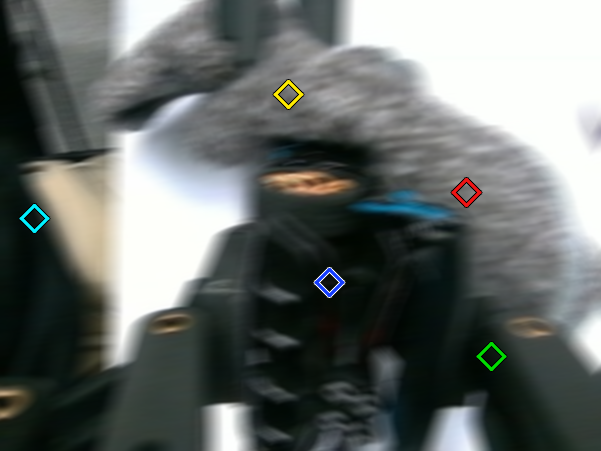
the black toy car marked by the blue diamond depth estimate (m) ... 0.080
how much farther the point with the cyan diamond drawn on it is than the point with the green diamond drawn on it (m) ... 0.221
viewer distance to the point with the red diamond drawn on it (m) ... 0.102
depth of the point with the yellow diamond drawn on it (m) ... 0.121
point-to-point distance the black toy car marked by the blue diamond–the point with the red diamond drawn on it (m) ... 0.046
